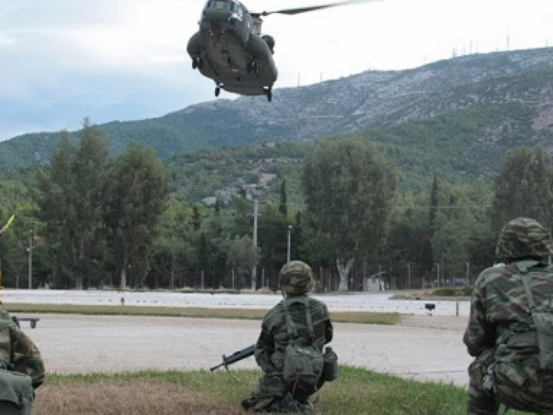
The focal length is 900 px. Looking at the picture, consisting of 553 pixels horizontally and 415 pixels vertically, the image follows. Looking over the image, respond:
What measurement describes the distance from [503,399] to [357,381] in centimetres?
499

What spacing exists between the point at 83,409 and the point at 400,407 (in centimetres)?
310

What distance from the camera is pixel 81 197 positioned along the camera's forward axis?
71.9 m

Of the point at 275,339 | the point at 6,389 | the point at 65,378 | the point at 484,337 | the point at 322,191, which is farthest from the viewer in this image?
the point at 322,191

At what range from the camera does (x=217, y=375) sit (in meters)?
11.2

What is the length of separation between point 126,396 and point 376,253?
71.8 metres

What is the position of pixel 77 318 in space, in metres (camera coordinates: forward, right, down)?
(22.17, -4.96, 2.77)

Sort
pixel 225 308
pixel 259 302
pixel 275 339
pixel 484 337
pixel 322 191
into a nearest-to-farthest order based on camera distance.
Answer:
pixel 484 337 < pixel 275 339 < pixel 225 308 < pixel 259 302 < pixel 322 191

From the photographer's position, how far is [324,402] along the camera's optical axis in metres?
9.18

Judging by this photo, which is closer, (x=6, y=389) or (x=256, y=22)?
(x=6, y=389)

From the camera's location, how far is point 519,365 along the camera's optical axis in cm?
583

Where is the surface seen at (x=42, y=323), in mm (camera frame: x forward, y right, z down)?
(19869, -5232, 2584)

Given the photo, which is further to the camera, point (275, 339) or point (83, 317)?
point (83, 317)

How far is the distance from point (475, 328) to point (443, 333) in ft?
47.8

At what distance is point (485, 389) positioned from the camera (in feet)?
20.2

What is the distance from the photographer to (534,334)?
5.79 meters

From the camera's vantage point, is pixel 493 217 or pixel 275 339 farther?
pixel 493 217

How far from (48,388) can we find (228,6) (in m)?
14.0

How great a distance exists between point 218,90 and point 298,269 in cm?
1612

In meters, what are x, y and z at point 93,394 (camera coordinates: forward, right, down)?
(9.14, -1.88, 1.91)

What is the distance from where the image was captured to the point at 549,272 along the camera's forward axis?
20.0ft

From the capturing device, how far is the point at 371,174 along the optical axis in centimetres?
7853

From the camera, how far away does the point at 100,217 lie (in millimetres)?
72153
